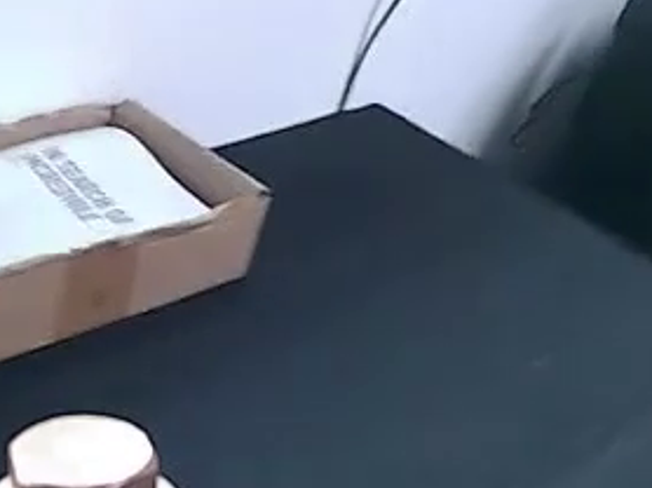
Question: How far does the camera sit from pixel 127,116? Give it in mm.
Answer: 620 mm

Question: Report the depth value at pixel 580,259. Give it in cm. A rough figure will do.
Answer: 73 cm

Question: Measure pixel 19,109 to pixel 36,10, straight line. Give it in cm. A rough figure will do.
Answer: 5 cm

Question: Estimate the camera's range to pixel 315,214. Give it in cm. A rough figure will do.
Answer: 68 cm

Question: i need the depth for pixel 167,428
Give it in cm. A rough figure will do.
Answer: 47 cm

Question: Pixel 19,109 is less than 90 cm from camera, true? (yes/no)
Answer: yes

